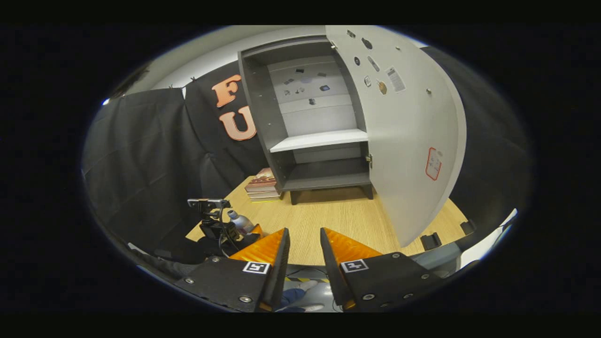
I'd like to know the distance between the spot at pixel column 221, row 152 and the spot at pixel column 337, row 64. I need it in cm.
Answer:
around 116.4 cm
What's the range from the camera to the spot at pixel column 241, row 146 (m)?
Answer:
around 1.130 m
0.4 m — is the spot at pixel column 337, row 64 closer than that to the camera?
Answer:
no
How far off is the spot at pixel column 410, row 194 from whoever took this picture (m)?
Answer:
around 0.257 m
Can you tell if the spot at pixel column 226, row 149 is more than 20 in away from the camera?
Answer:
yes
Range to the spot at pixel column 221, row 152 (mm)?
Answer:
around 1137 mm
